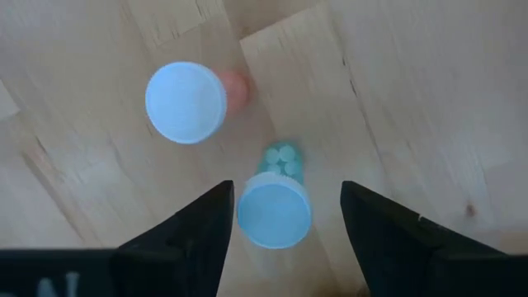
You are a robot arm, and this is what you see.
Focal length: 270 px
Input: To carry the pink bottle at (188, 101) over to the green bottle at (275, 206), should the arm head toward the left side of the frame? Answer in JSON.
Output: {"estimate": "no"}
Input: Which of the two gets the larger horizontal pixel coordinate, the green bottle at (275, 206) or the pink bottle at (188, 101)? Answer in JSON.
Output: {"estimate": "the green bottle"}
